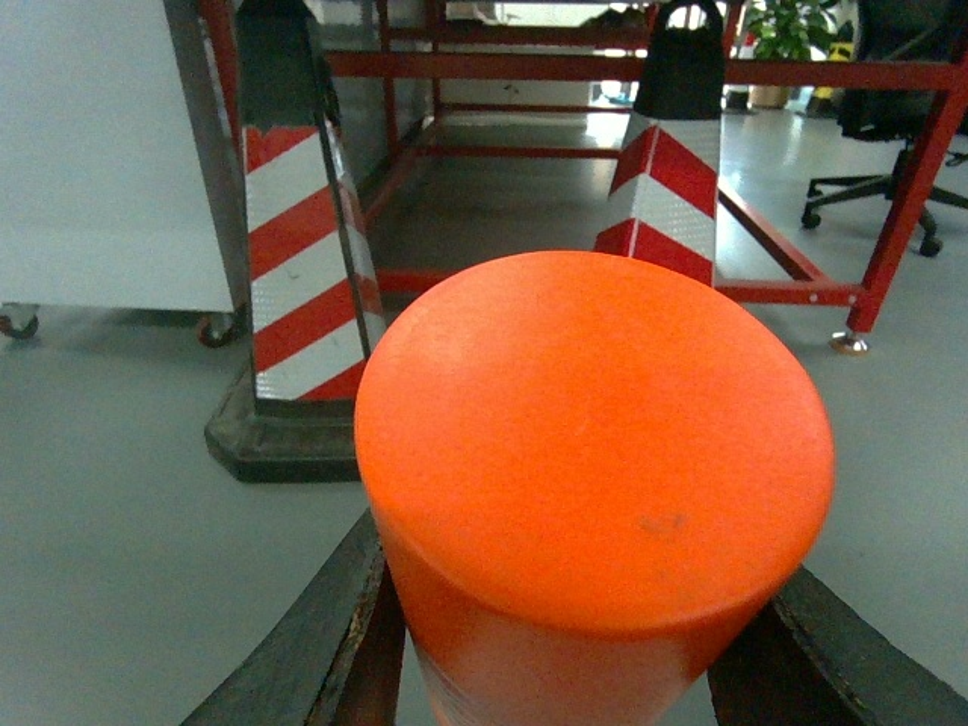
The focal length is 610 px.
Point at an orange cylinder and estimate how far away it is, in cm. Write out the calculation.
Position in the image: (596, 449)
Edges: (386, 549), (825, 414)
Size in the image = √((825 - 386)² + (549 - 414)²) = 459 px
Actual size ≈ 4.9 cm
Distance = focal length · actual size / size in the image = 610 · 4.9 / 459 = 6.5 cm
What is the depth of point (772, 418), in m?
0.063
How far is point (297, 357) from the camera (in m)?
0.931
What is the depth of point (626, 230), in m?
0.915
